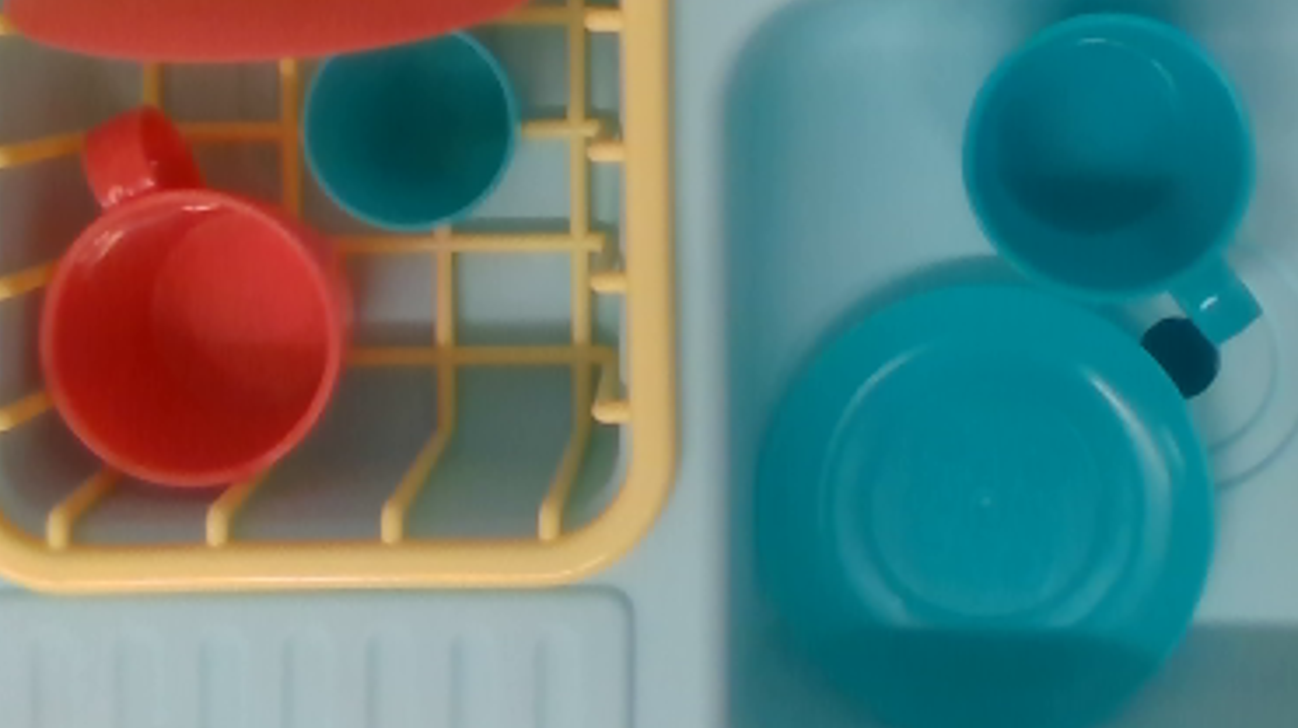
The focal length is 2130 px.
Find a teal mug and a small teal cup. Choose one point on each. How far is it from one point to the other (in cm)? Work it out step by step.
Teal mug: pixel (1107, 152), depth: about 46.5 cm
Small teal cup: pixel (407, 131), depth: about 43.5 cm
Gap in the image plane: about 14.7 cm
Depth gap = 46.5 - 43.5 = 3.0 cm
Straight-line distance = sqrt(gap in the image plane^2 + depth gap^2) = sqrt(14.7^2 + 3.0^2) = 15.0 cm
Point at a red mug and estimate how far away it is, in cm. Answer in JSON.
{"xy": [187, 327], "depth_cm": 45.5}
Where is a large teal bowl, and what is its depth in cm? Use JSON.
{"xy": [984, 502], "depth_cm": 46.6}
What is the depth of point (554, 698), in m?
0.41
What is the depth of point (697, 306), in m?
0.41
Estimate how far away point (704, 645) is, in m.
0.41
